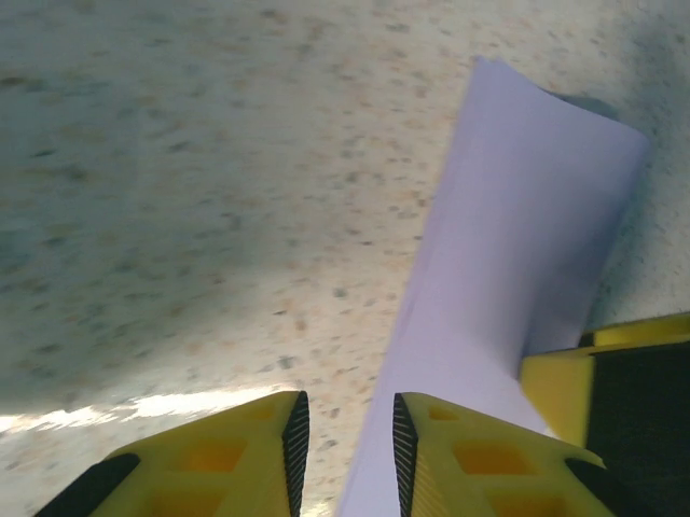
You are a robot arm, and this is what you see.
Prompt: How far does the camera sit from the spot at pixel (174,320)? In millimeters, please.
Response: 105 millimeters

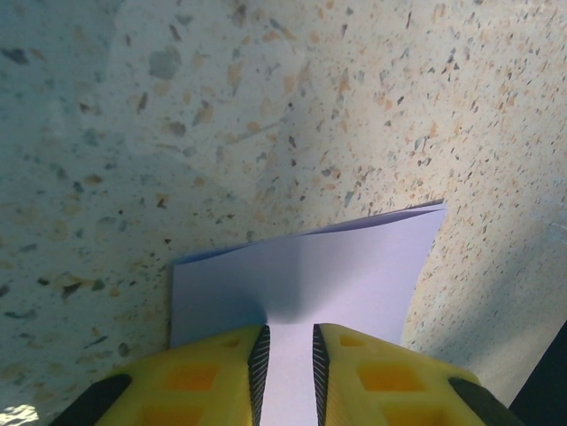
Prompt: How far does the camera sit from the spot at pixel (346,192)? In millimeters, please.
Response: 88 millimeters

